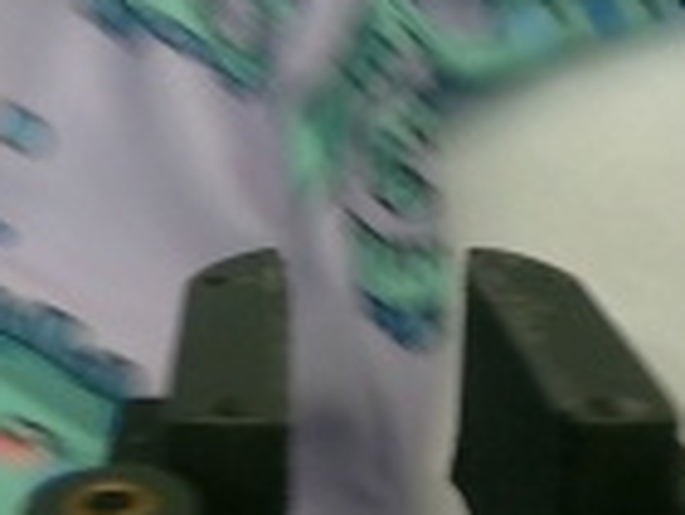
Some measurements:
In this picture, how far from the camera is pixel [395, 361]? A rough figure will do. -> It's 122 mm away.
What's the camera depth reading for pixel [381, 293]? A rough figure will do. -> About 128 mm from the camera.
What's the camera depth reading for pixel [51, 65]? A rough figure will do. -> I'd say 142 mm.
I'm wondering how far pixel [51, 65] is from pixel [395, 94]. A rough figure will do. -> Best guess: 46 mm.
How far is pixel [235, 289] from me, looking through this camera? A rough figure will do. -> I'd estimate 101 mm.
Pixel [182, 123] — depth? A rough figure will do. -> Roughly 137 mm from the viewpoint.
Estimate how far from the lens pixel [395, 94] is. A rough figure will do. -> That's 140 mm.
How far is pixel [551, 391] away from pixel [235, 289]? A rough figure will do. -> About 34 mm, straight-line.
